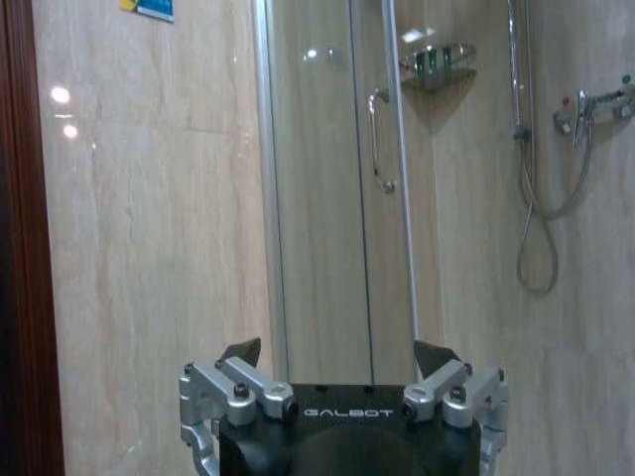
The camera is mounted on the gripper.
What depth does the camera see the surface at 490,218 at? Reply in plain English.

The surface at 490,218 sits 123.1 centimetres from the camera.

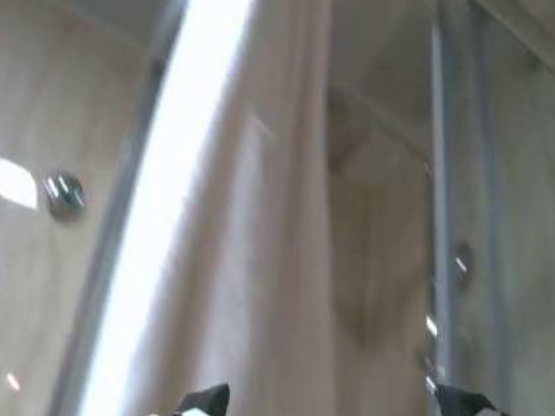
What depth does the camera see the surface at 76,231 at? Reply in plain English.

The surface at 76,231 sits 115.2 centimetres from the camera.

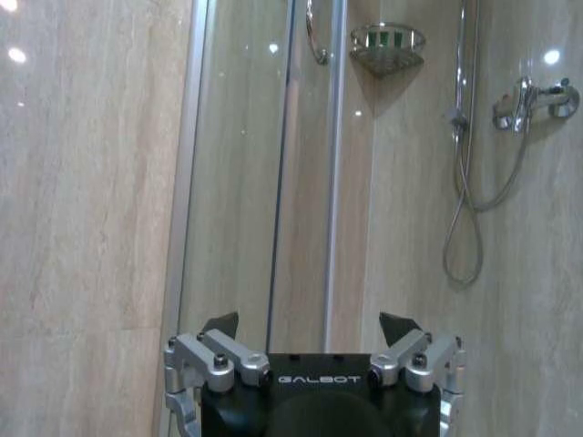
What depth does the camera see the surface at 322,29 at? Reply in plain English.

The surface at 322,29 sits 46.3 centimetres from the camera.

